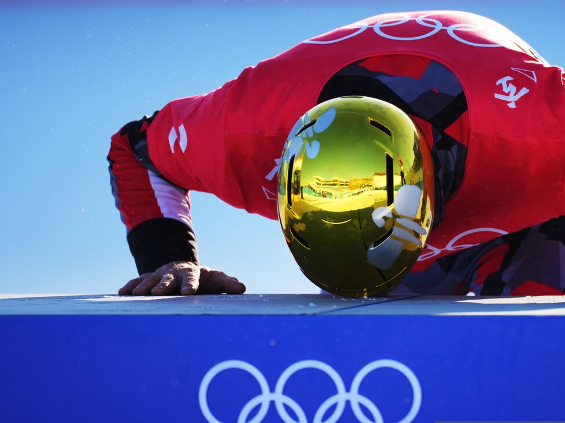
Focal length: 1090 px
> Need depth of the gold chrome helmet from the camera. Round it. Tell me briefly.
It's 148 cm away.
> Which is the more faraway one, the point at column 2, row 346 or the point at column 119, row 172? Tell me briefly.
The point at column 119, row 172 is more distant.
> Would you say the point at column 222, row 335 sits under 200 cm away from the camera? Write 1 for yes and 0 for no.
1
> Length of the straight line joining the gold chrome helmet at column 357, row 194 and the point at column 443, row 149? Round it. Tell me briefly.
24 cm
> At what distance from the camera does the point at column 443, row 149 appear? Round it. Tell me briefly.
I'd say 167 cm.
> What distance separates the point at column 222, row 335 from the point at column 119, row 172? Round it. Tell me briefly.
I'd say 83 cm.
